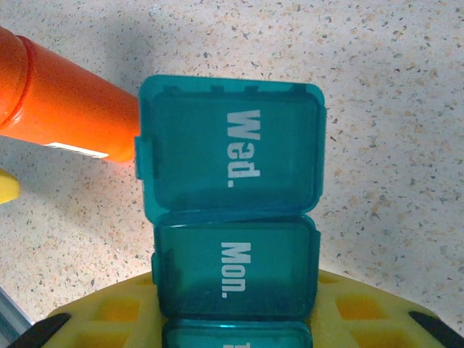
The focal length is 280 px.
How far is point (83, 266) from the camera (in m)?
0.23
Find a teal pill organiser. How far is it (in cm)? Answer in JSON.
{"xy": [183, 333], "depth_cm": 7.0}
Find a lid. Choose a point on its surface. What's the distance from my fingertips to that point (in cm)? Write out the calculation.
Where the fingertips would meet: at (237, 282), depth ≈ 9.3 cm
Lid: at (250, 270), depth ≈ 6.8 cm
Ahead = object depth - fingertip depth = 6.8 - 9.3 = -2.5 cm
Right of the fingertips ≈ 0.3 cm
Down from the fingertips ≈ -1.2 cm
Straight-line distance = sqrt(ahead^2 + right^2 + down^2) = sqrt((-2.5)^2 + 0.3^2 + (-1.2)^2) = 2.8 cm
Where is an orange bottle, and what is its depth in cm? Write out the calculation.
Location: (56, 105)
Edges: (54, 146), (73, 63)
Size in the image = sqrt((73 - 54)^2 + (146 - 63)^2) = 85 px
Physical size ≈ 4.9 cm
Distance from the camera = focal length * physical size / size in the image = 280 * 4.9 / 85 = 16.1 cm
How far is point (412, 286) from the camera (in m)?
0.14
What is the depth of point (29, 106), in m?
0.14
